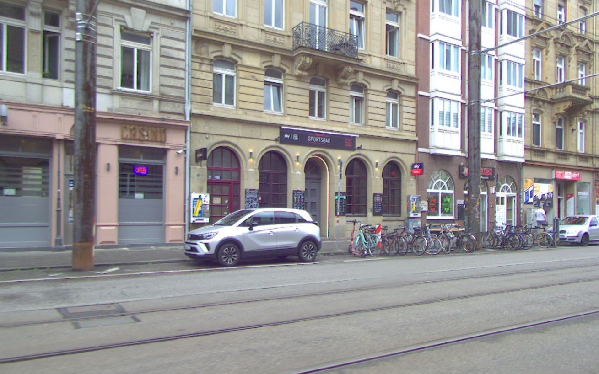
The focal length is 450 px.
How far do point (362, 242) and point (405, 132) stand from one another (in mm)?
9359

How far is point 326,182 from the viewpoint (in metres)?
20.2

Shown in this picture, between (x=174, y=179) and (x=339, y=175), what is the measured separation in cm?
751

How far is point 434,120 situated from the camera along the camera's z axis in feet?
75.6

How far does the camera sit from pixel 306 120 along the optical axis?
63.2ft

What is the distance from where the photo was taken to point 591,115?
32.4 meters

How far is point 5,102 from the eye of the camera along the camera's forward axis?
13025 mm

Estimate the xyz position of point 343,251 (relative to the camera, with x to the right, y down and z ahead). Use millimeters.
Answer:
(1352, 1910, 13956)

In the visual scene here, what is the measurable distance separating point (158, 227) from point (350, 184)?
29.9ft

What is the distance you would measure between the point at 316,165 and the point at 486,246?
7.85 m

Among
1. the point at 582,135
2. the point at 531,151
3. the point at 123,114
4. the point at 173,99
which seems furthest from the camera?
the point at 582,135

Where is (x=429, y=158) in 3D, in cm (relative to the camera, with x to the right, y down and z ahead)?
(659, -135, 2336)

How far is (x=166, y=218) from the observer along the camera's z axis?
1582cm

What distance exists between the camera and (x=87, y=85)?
11012 mm

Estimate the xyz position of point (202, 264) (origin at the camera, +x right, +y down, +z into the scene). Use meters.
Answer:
(-2.29, 1.74, 10.45)

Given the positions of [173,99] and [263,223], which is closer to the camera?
[263,223]

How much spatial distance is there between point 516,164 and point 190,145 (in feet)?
66.1

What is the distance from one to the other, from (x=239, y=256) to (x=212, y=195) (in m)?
5.44

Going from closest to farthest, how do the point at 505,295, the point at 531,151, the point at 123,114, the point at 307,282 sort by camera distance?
the point at 505,295 → the point at 307,282 → the point at 123,114 → the point at 531,151

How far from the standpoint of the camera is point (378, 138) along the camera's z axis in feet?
70.8

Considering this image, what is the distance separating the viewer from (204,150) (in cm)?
1707

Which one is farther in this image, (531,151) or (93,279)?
(531,151)

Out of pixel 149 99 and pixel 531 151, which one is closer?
pixel 149 99
